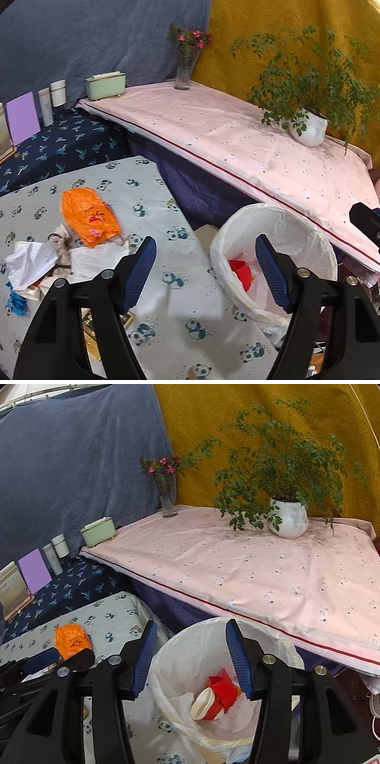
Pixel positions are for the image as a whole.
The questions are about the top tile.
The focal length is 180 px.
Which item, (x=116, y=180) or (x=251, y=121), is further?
(x=251, y=121)

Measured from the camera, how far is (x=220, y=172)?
0.406 m

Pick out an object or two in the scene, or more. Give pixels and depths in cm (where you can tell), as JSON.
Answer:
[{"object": "orange plastic bag", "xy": [86, 216], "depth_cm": 26.2}, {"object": "pink-clothed higher table", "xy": [262, 151], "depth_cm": 48.7}, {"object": "panda-print table", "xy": [150, 181], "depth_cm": 39.0}, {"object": "blue scrap", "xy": [15, 304]}, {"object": "green box", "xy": [105, 85], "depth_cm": 66.3}, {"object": "potted plant", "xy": [309, 128], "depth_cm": 52.5}]

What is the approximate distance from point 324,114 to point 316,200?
0.461 m

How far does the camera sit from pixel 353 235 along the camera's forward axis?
0.272m

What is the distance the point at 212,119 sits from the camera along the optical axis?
618 mm

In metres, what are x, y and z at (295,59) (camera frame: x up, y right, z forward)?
(0.532, 0.409, 0.491)

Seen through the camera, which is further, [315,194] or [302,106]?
[302,106]

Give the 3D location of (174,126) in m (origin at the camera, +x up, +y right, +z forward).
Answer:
(0.180, -0.047, 0.493)

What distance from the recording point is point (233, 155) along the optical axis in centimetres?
41.4

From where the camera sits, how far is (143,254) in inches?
3.72

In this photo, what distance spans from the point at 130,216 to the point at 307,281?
11.82 inches

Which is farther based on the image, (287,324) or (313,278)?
(287,324)

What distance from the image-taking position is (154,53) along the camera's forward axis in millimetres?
842

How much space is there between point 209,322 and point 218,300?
36 millimetres

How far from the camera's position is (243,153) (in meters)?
0.448

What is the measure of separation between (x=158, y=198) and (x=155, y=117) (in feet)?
1.025

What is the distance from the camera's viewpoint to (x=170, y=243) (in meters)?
0.284
